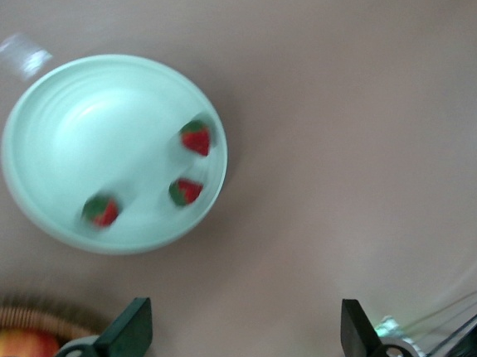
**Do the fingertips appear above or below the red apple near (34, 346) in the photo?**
Above.

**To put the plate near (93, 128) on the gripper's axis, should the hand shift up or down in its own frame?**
Up.

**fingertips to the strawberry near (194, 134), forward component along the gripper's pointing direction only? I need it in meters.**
Around 0.178 meters.

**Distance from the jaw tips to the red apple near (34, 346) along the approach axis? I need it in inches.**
Around 5.3 inches.

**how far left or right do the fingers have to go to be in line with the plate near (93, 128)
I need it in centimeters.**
16.1 centimeters left.

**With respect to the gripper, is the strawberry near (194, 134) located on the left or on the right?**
Left.

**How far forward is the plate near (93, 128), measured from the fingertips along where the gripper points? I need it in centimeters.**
Around 15.8 centimeters.

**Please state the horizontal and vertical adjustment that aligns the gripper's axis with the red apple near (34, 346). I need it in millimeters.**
215 millimeters left; 107 millimeters down.

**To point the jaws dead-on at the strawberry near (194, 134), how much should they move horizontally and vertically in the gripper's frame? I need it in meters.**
0.066 meters left; 0.098 meters up.

